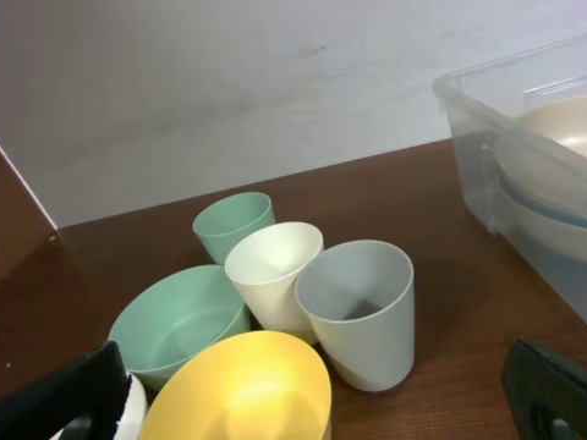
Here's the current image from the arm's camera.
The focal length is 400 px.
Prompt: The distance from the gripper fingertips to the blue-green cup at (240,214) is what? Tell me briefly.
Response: Right now, the blue-green cup at (240,214) is 32.7 cm from the gripper tips.

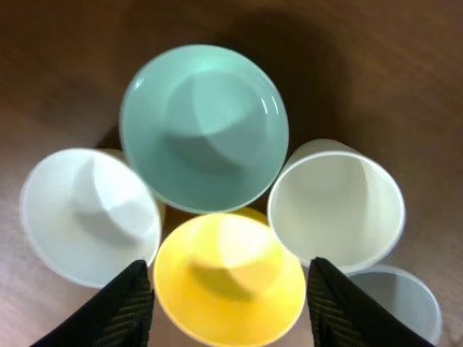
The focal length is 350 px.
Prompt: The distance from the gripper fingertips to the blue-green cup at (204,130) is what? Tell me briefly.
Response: Right now, the blue-green cup at (204,130) is 20.8 cm from the gripper tips.

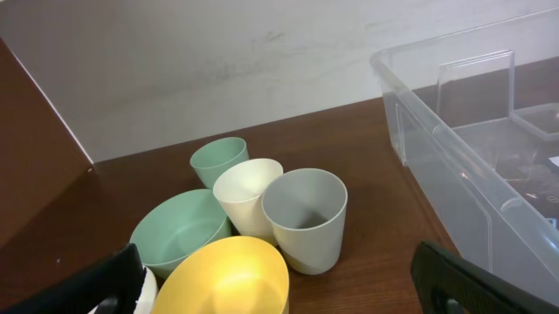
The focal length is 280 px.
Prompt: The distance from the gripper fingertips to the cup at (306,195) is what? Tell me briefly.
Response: Right now, the cup at (306,195) is 19.6 cm from the gripper tips.

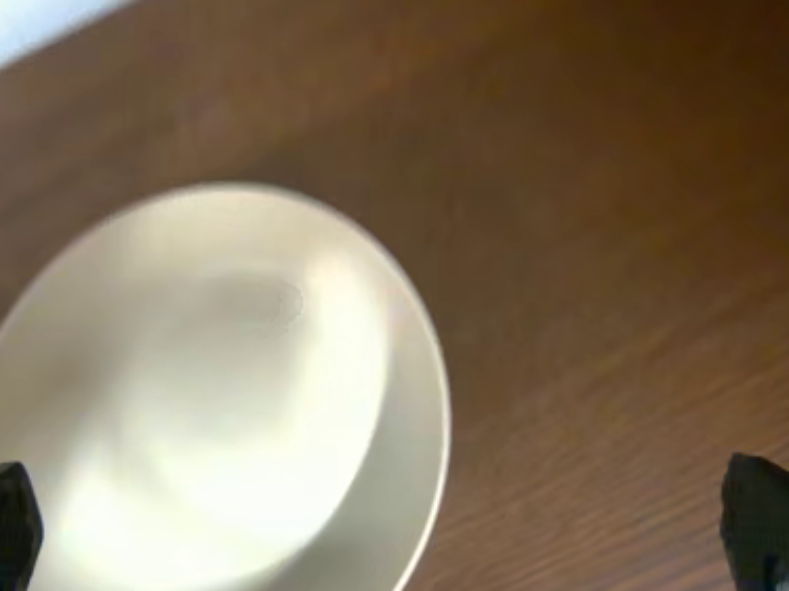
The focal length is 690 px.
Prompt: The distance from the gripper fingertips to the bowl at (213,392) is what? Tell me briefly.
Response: Right now, the bowl at (213,392) is 22.8 cm from the gripper tips.

